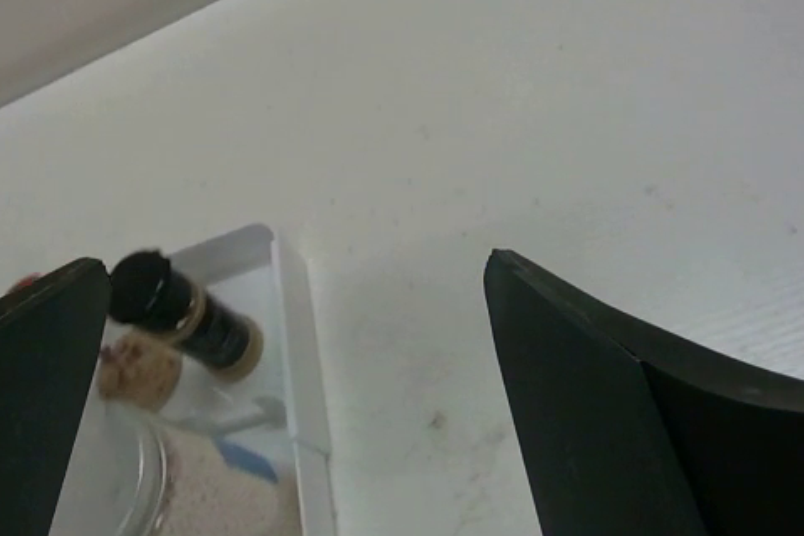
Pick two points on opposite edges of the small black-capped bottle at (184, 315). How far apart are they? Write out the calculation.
True size ≈ 3.3 cm
Endpoints: (170, 343), (200, 288)
Apparent size = sqrt((200 - 170)^2 + (343 - 288)^2) = 63 px
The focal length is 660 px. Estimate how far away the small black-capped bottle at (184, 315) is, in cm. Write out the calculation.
Depth = focal length * true size / apparent size = 660 * 3.3 / 63 = 34.6 cm
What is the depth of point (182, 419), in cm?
40.2
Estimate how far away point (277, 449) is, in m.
0.36
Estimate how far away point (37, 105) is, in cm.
65.6
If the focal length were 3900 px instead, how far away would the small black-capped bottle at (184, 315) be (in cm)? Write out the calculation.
Depth = focal length * true size / apparent size = 3900 * 3.3 / 63 = 204.3 cm
